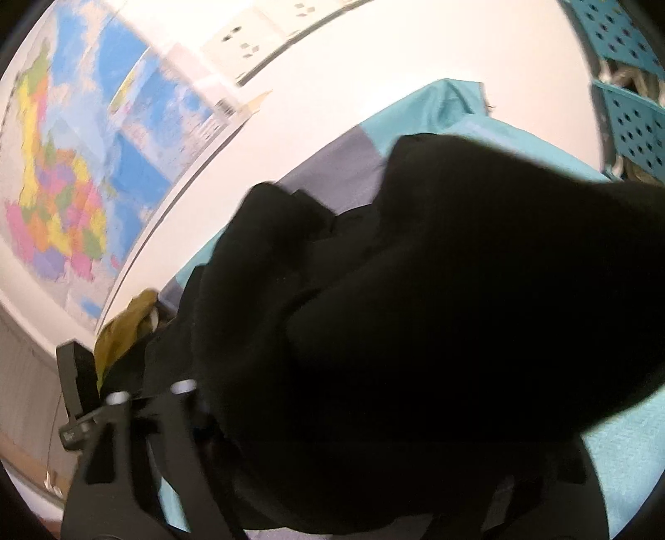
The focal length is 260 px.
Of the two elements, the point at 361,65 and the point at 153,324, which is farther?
the point at 153,324

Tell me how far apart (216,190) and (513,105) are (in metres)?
0.567

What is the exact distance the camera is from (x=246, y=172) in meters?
0.384

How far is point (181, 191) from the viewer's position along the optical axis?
386 mm

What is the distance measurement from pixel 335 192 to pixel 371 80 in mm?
190

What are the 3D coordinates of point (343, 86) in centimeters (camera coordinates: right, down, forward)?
(1.4, -27.4, 30.9)

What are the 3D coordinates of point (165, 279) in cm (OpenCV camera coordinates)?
(-39.3, 1.8, 50.7)

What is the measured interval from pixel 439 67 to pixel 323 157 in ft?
0.813

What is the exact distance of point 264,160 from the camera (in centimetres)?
37.6

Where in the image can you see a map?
[62, 166]

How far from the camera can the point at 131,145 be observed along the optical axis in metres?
0.305

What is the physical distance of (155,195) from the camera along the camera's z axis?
1.243 ft

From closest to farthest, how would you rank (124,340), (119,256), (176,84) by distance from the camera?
(176,84), (124,340), (119,256)

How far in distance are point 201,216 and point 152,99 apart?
0.793 ft

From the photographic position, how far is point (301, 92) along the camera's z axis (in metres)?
0.311

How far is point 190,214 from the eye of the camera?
1.369ft

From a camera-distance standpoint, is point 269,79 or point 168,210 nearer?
point 269,79

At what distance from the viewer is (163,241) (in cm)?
44.4
